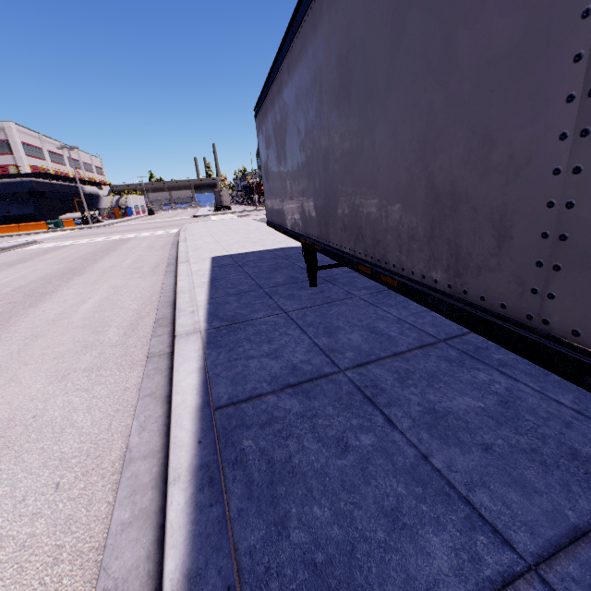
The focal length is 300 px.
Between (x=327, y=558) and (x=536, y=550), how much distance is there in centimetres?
98

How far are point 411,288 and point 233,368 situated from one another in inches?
77.5

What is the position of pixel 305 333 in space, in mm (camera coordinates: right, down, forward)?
(123, 484, 3734)

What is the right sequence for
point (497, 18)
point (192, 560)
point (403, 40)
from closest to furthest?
1. point (497, 18)
2. point (192, 560)
3. point (403, 40)

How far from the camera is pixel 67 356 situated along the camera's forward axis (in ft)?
14.1

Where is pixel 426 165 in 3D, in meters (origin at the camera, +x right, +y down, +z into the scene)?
(0.80, -0.79, 1.80)

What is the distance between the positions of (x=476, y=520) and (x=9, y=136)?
63450mm

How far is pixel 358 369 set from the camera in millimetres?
2896

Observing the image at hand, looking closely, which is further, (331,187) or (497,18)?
(331,187)

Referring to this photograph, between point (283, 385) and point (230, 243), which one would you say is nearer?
point (283, 385)

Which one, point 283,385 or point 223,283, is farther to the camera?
point 223,283

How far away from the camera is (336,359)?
3.10 metres

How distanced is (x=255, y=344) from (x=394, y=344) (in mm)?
1616

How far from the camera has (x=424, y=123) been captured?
5.78 ft

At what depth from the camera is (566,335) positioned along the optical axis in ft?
3.89

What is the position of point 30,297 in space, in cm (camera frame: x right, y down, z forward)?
(-688, 6, 766)

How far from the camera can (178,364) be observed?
3250 mm

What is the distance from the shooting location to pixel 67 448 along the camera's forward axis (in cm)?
261

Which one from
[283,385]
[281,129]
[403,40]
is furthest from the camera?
[281,129]

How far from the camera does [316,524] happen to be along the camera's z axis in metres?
1.58

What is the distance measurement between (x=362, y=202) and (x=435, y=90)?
1086 millimetres

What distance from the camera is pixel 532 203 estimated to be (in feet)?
4.04

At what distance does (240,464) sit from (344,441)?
732 mm
